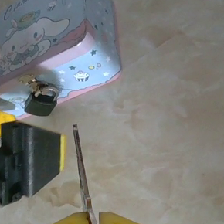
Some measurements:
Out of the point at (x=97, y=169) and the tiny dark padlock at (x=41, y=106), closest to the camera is the point at (x=97, y=169).
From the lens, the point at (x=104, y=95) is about thirty-four centimetres away.
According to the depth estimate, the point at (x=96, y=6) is thirty-three centimetres from the camera.
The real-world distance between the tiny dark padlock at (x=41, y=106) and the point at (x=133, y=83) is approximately eleven centimetres.
